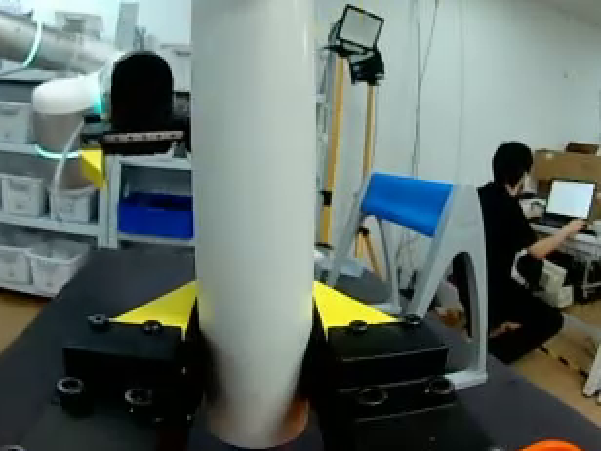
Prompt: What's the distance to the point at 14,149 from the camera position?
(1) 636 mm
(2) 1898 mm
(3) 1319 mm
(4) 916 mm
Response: (2) 1898 mm

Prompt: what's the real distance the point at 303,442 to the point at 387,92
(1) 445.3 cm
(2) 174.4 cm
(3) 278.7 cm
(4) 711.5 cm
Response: (3) 278.7 cm

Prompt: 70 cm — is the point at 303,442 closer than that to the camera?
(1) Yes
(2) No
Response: (1) Yes

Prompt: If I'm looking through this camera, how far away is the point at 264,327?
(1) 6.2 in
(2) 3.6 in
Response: (2) 3.6 in

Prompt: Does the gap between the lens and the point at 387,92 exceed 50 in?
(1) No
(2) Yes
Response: (2) Yes

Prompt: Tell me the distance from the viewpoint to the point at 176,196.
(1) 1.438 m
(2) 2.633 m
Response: (2) 2.633 m

